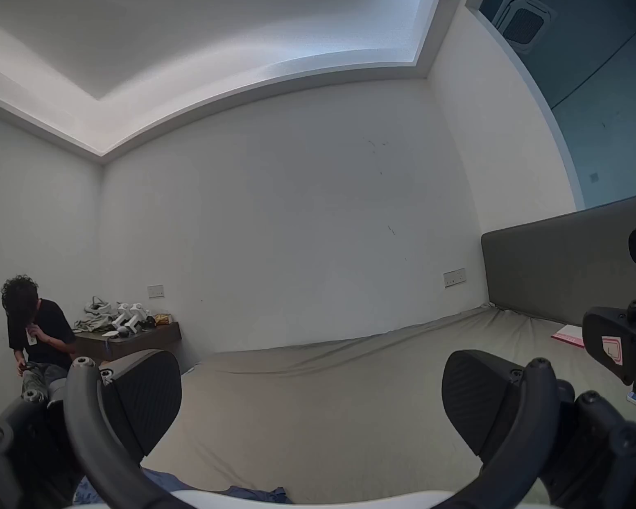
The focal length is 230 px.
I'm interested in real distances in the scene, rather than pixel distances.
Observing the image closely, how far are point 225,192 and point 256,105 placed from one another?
0.759 meters

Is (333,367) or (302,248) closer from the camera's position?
(333,367)

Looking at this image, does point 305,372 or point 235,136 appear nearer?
point 305,372

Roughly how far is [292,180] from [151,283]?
4.503ft

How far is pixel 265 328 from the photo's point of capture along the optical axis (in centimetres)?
147.4

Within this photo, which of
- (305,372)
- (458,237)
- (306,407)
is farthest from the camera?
(458,237)

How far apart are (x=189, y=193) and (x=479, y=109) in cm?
211.2

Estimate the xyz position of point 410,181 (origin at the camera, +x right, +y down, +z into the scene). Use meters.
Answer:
(0.631, -0.488, 1.446)

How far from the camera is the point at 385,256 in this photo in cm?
144.3

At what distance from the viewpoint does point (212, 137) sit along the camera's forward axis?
1.550m

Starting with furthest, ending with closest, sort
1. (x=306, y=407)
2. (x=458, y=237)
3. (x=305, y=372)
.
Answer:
(x=458, y=237) > (x=305, y=372) > (x=306, y=407)

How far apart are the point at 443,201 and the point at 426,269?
0.485m

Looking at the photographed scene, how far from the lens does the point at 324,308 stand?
4.774 feet

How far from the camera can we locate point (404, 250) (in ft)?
4.711

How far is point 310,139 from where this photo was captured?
149.8cm

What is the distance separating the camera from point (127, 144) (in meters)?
1.501

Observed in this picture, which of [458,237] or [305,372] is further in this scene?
[458,237]

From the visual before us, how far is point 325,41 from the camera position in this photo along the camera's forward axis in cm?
138.4

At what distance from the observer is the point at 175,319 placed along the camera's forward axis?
1.520 meters

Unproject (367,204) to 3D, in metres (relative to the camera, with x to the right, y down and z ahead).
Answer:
(0.320, -0.320, 1.461)

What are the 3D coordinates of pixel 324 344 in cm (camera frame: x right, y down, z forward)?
(4.3, 57.2, 141.9)

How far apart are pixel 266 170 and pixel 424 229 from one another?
1.142 metres

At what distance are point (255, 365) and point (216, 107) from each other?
6.149ft
